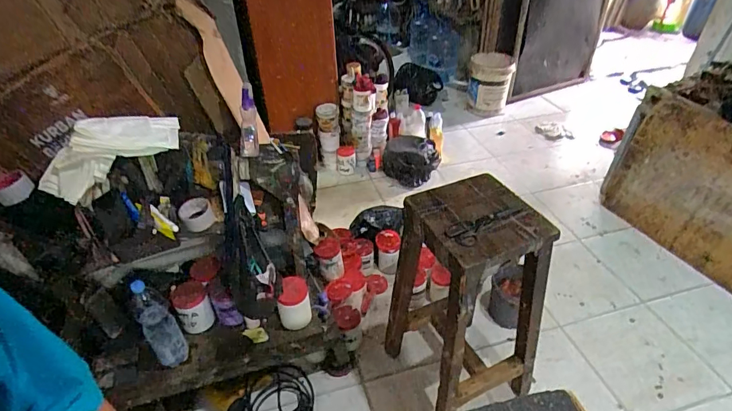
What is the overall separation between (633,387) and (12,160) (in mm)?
2180

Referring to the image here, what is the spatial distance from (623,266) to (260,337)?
5.272 ft

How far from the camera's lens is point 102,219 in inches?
41.92

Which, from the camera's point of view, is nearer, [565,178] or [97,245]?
[97,245]

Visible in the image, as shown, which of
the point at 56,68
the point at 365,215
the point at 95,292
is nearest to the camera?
the point at 56,68

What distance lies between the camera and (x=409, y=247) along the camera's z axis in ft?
4.015

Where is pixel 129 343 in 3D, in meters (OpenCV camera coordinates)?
(-0.694, 0.404, 1.266)

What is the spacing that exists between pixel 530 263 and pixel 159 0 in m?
1.261

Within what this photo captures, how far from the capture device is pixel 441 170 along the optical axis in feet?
8.902

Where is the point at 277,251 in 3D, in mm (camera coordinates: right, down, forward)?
(-316, 165, 1544)

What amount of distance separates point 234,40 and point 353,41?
1.359 metres

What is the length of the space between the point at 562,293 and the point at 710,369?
1.768 ft

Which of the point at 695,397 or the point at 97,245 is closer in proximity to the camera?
the point at 97,245

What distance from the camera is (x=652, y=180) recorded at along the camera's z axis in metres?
2.014

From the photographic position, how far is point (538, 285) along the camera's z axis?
1193 millimetres

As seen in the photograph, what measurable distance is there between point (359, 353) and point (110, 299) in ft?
2.834

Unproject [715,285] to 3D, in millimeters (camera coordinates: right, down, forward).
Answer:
(1492, 341, 1844)

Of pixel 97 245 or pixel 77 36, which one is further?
pixel 77 36

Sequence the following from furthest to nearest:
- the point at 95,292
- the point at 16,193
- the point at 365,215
the point at 365,215, the point at 95,292, the point at 16,193

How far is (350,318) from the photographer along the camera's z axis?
1.572 metres

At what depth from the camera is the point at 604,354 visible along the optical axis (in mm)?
1631

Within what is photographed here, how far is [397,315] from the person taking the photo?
4.625 feet

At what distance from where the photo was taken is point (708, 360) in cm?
158.4
